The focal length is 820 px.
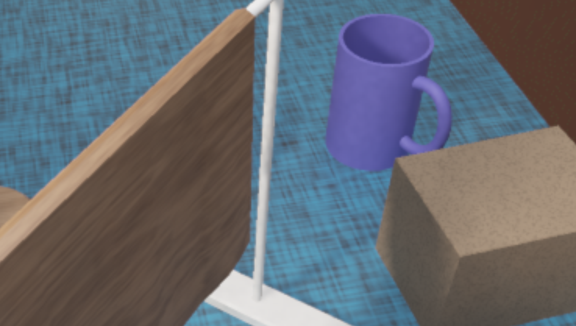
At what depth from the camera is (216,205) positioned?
16.14 inches

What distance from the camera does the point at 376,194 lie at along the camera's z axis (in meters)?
0.67

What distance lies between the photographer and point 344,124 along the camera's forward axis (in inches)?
26.24

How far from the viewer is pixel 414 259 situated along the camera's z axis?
1.843 feet

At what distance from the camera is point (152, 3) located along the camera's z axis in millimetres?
858

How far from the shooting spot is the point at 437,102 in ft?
2.05

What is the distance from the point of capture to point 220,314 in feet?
1.86

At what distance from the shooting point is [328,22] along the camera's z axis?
0.84 metres

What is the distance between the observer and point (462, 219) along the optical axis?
1.716 feet
